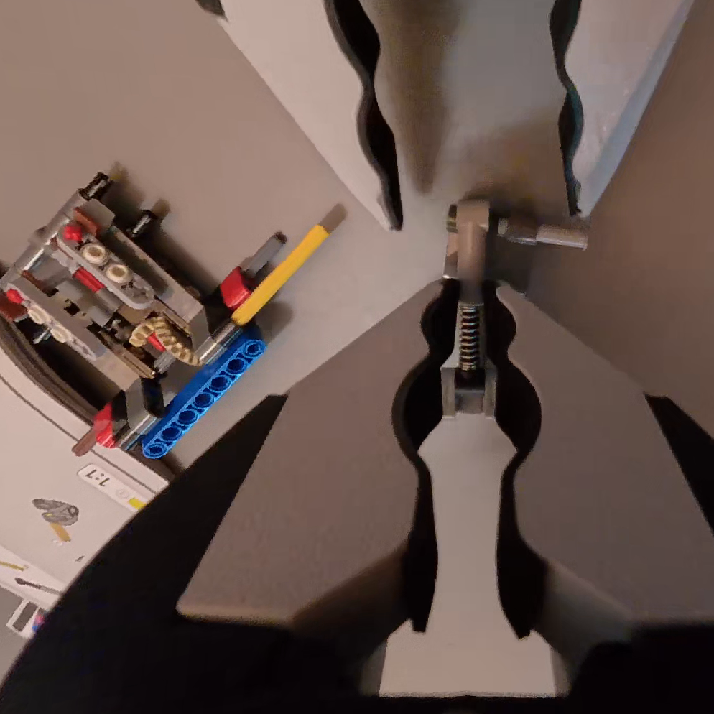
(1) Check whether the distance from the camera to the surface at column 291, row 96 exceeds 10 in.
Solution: Nope
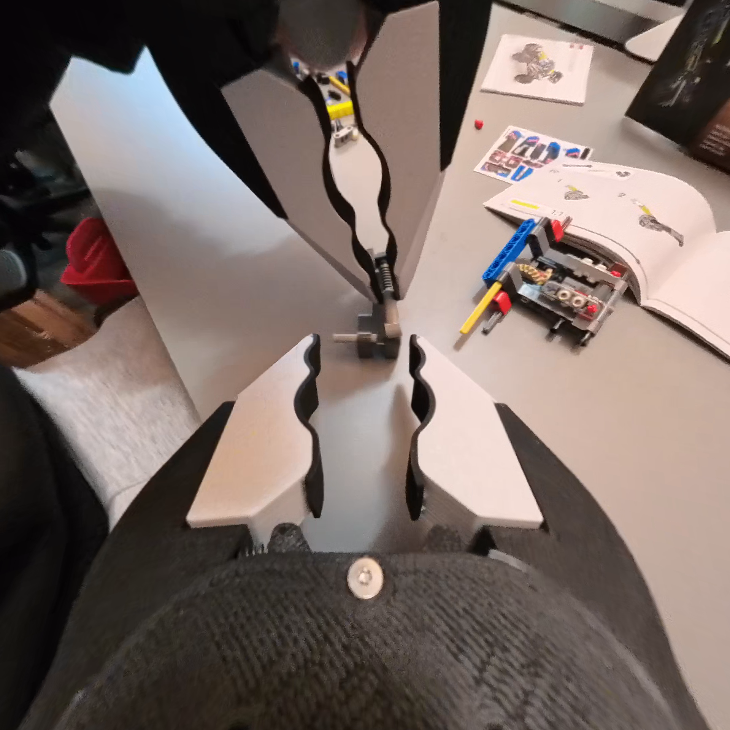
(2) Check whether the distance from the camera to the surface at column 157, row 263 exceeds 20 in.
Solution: Nope
